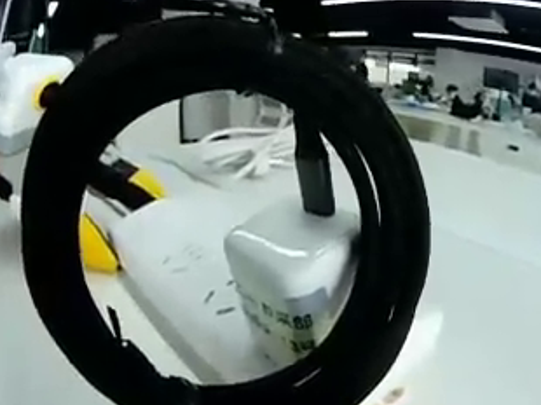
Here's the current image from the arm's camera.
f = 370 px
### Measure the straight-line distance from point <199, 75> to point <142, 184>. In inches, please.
9.6 in

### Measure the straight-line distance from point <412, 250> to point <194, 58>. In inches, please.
2.7 in

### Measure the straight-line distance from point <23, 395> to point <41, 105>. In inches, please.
7.9 in

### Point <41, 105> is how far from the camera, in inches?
9.1 in

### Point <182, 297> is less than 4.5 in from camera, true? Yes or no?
no

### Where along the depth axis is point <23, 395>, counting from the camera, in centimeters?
12.5 cm

